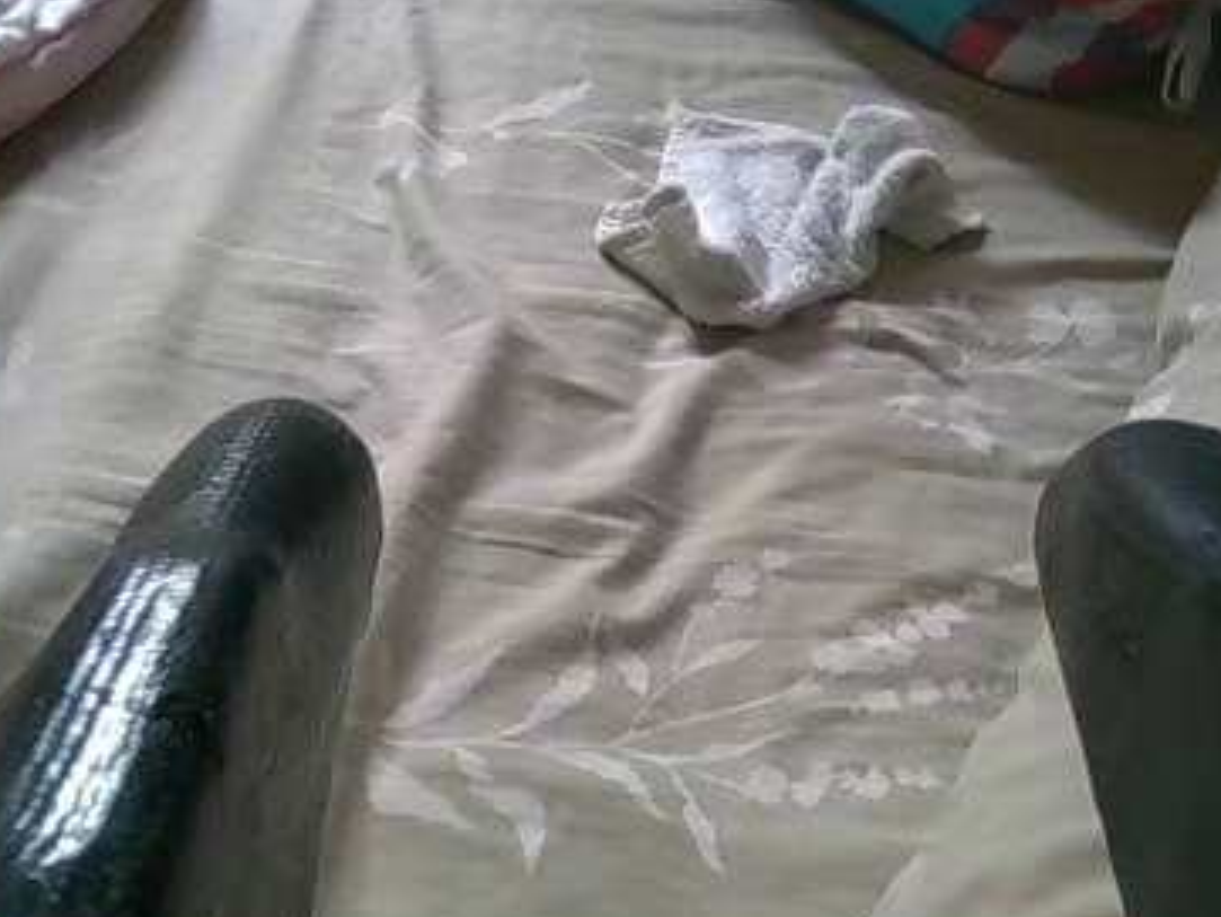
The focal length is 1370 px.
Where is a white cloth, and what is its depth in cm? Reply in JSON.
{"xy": [776, 214], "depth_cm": 66.1}
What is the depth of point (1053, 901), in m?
0.313
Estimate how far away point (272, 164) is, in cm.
70.0
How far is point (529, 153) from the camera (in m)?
0.718
